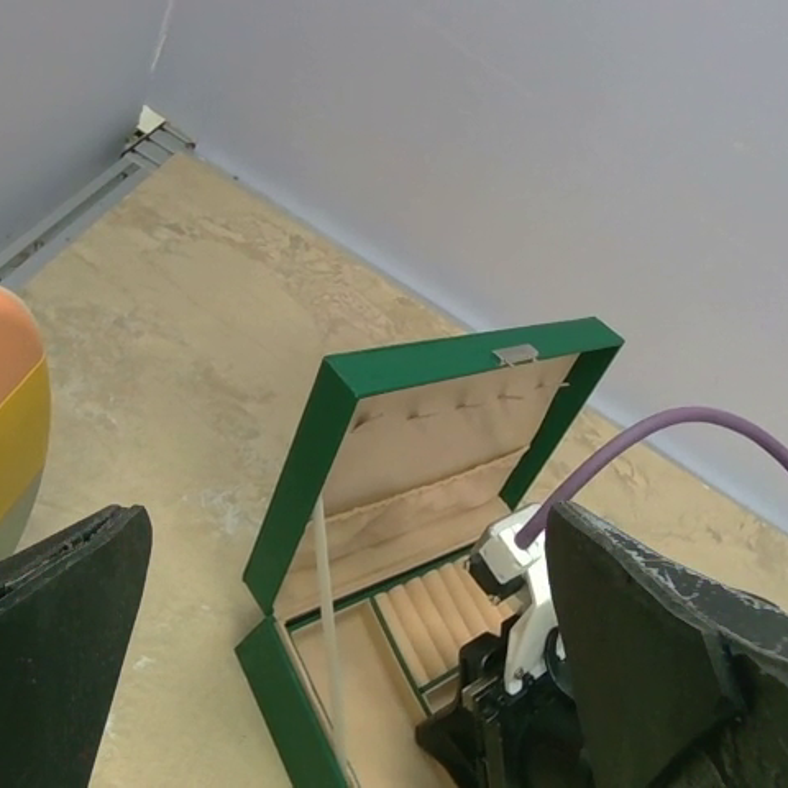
How far do the fingertips need to slide left or right to match up with the box seen at (x=440, y=414), in cm?
Answer:
For the box seen at (x=440, y=414): 4.3 cm right.
How far back from the lens is the box seen at (x=440, y=414), in cm?
Answer:
41.6 cm.
